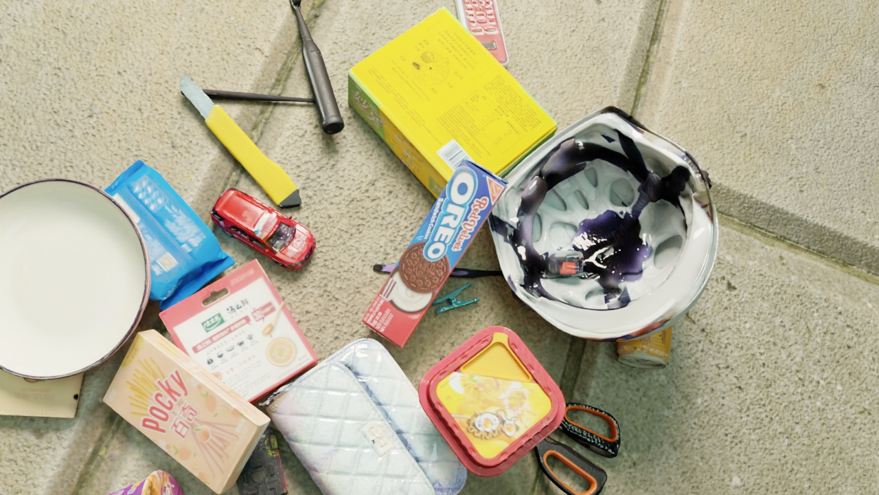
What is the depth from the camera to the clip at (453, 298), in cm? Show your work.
Edges: (432, 304), (472, 284)
True span across the line of sight ≈ 5.1 cm
Apparent span = √((472 - 432)² + (304 - 284)²) = 45 px
Focal length ≈ 630 px
Depth = focal length · true span / apparent span = 630 · 5.1 / 45 = 71.4 cm
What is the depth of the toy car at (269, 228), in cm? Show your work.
Edges: (216, 200), (311, 256)
True span across the line of sight ≈ 12.2 cm
Apparent span = √((311 - 216)² + (256 - 200)²) = 110 px
Depth = focal length · true span / apparent span = 630 · 12.2 / 110 = 69.9 cm
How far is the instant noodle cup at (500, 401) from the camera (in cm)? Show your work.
Edges: (453, 350), (530, 450)
True span across the line of sight ≈ 12.7 cm
Apparent span = √((530 - 453)² + (450 - 350)²) = 126 px
Depth = focal length · true span / apparent span = 630 · 12.7 / 126 = 63.5 cm
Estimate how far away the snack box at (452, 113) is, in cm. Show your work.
Edges: (385, 44), (505, 174)
True span across the line of sight ≈ 21.3 cm
Apparent span = √((505 - 385)² + (174 - 44)²) = 177 px
Depth = focal length · true span / apparent span = 630 · 21.3 / 177 = 75.8 cm
